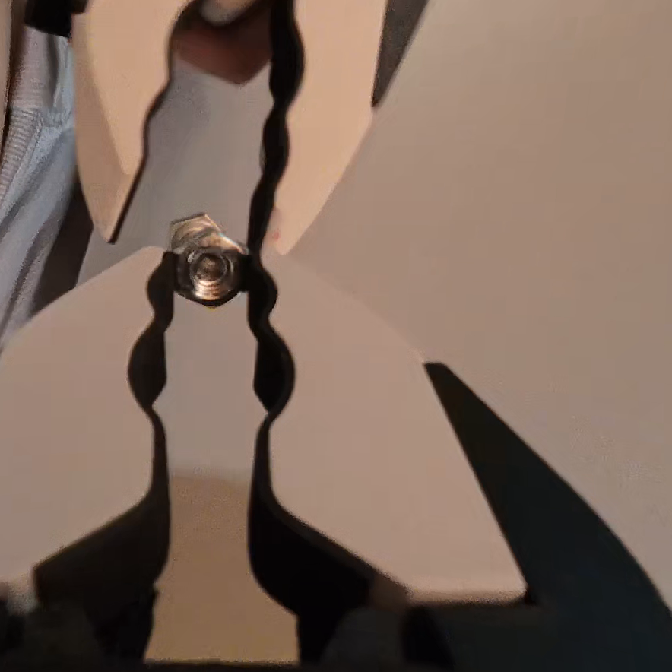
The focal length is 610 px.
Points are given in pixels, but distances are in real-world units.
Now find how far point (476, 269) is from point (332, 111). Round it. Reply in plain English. Estimated: 0.20 metres.
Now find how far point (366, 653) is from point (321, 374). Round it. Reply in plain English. Estimated: 0.04 metres.
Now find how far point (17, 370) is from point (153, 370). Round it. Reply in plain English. Estimated: 0.02 metres.
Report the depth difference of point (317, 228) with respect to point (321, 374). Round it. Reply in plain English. Depth difference is 0.23 metres.
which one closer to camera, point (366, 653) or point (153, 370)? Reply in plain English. That's point (366, 653).
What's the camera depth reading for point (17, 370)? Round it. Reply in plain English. That's 0.08 metres.
